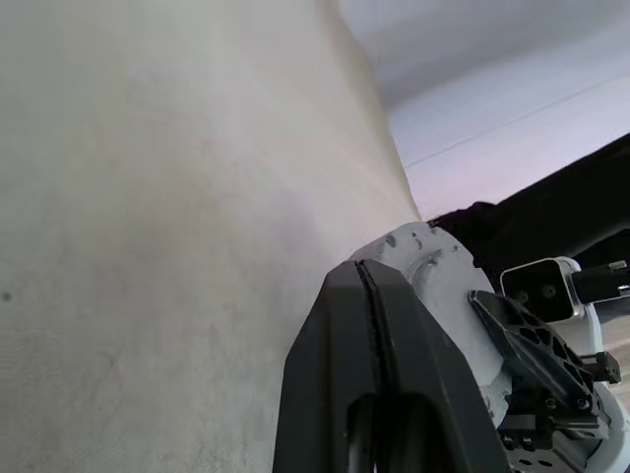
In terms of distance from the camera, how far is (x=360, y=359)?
6.2 centimetres

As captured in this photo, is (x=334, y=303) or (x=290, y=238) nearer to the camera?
(x=334, y=303)

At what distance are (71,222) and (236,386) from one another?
77 mm

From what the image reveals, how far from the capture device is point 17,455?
80 millimetres

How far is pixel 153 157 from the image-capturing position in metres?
0.147

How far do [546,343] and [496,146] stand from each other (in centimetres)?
91.2

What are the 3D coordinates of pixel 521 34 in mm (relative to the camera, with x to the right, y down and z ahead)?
(454, -457, 856)

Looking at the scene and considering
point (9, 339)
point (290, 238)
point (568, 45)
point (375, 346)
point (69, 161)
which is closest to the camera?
point (375, 346)

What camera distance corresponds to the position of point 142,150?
0.143 metres

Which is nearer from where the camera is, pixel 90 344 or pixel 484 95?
pixel 90 344

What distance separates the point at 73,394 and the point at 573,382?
0.536ft

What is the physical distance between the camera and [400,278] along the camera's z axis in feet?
0.267

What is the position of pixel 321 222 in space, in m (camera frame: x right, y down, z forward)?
(0.002, -0.011, 0.269)

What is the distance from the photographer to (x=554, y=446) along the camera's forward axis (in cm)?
14.9

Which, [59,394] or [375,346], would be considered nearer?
[375,346]

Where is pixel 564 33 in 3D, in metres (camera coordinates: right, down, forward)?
(0.521, -0.437, 0.811)

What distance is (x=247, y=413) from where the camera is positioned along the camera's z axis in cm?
13.8

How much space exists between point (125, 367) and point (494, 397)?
0.120 metres

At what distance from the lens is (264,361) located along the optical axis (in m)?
0.158

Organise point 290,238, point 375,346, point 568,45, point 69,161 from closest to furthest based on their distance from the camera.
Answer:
1. point 375,346
2. point 69,161
3. point 290,238
4. point 568,45

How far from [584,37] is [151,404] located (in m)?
1.030

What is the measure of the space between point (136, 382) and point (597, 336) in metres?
0.211

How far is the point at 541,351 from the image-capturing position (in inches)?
5.50
